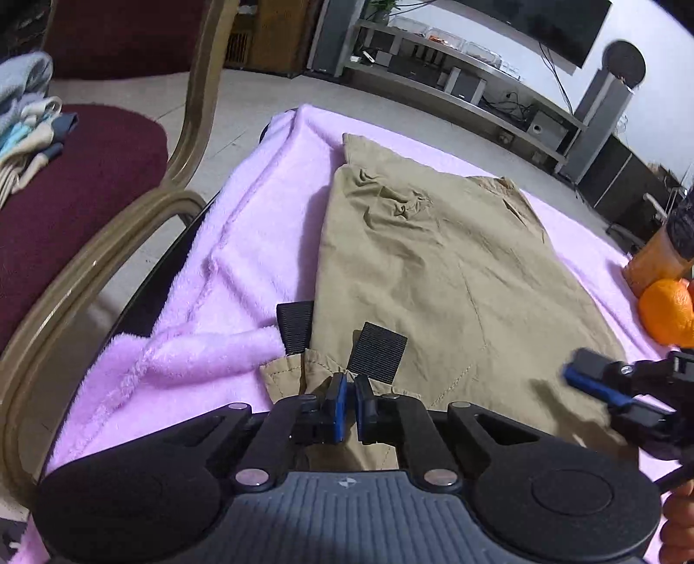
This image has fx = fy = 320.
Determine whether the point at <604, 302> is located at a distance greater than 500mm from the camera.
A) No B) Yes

A) No

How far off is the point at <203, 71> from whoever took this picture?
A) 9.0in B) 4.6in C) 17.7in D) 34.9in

A) 9.0in

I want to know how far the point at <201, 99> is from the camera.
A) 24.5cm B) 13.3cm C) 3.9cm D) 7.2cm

A) 24.5cm

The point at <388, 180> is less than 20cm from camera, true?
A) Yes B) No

B) No

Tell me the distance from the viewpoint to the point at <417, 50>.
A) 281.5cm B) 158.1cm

B) 158.1cm

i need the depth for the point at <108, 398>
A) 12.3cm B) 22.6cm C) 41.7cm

A) 12.3cm

